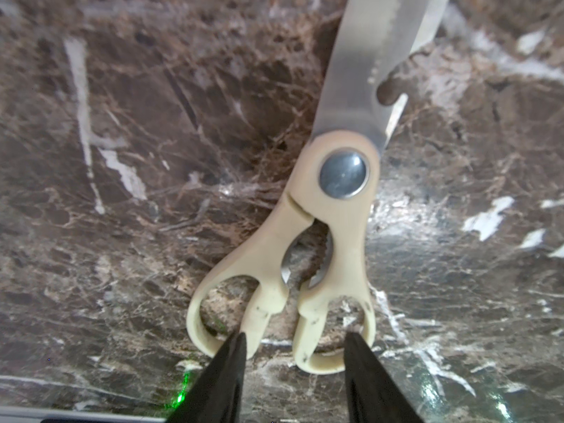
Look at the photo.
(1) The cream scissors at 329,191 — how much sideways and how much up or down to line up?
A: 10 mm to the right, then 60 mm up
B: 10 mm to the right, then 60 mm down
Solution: A
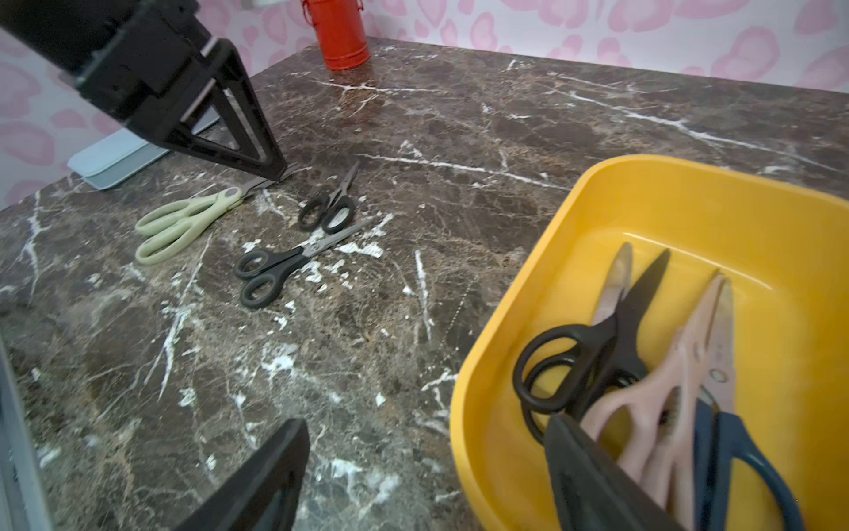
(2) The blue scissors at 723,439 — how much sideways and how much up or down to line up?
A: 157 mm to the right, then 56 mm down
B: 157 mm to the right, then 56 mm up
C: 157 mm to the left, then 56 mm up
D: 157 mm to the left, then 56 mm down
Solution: A
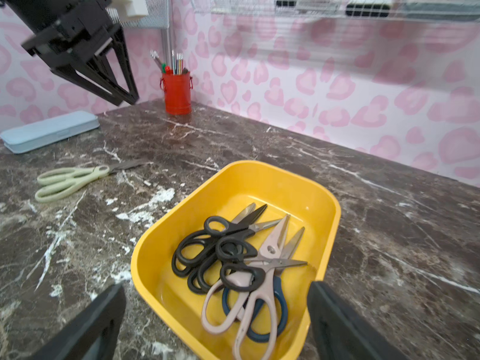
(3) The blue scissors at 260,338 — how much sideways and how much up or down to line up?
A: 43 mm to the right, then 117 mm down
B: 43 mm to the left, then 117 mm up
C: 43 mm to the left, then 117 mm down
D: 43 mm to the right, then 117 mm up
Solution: A
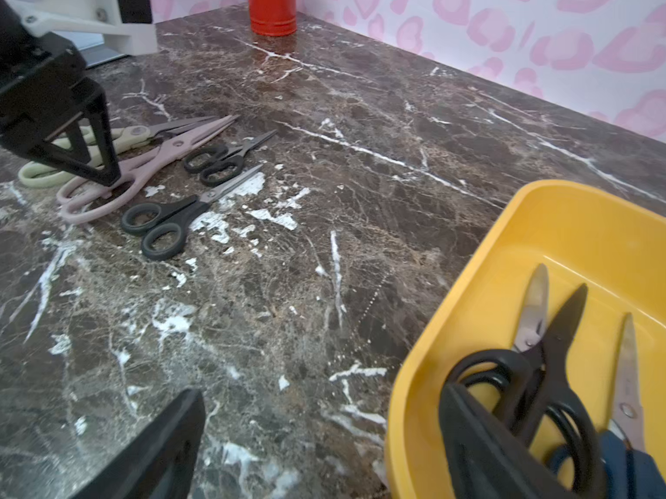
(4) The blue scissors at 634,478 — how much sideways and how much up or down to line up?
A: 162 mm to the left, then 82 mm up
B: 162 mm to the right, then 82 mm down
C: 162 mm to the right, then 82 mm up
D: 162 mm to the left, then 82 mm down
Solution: B
